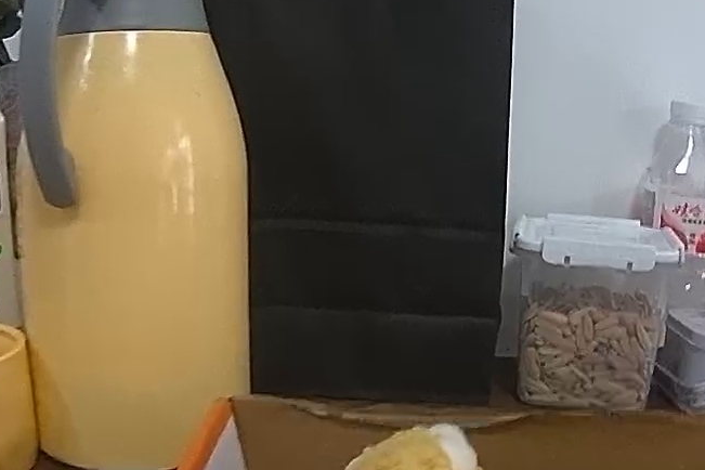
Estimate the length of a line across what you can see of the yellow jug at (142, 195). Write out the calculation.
True span ~ 13.1 cm
Endpoints: (18, 197), (246, 195)
Span in pixels = sqrt((246 - 18)**2 + (197 - 195)**2) = 228 px
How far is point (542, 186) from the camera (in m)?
0.659
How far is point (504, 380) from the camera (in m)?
0.616
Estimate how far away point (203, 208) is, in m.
0.441
